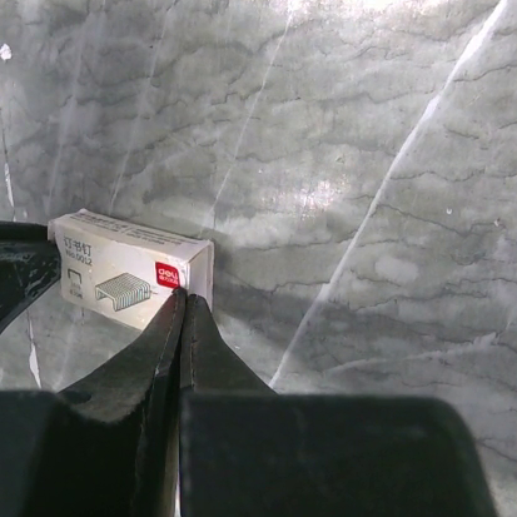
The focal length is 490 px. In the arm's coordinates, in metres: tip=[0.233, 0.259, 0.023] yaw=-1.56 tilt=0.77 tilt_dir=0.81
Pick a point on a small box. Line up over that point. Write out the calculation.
Small box: at (122, 267)
Spot straight below the gripper: (209, 293)
Offset right in the image ≈ -0.022 m
Offset up in the image ≈ 0.009 m
Image right, in the arm's axes = (cos(yaw), sin(yaw)) = (cos(-1.56), sin(-1.56)) = (0.011, -1.000)
Image up, in the arm's axes = (-sin(yaw), cos(yaw)) = (1.000, 0.011)
Move = offset right · image right + offset up · image up = -0.022 · (0.011, -1.000) + 0.009 · (1.000, 0.011) = (0.009, 0.022) m
Target = tip + move = (0.233, 0.259) + (0.009, 0.022) = (0.242, 0.281) m
Length of the move = √(0.009² + 0.022²) = 0.024 m
Lined up to begin with (within 0.02 m)? 0.024 ≥ 0.02, so no
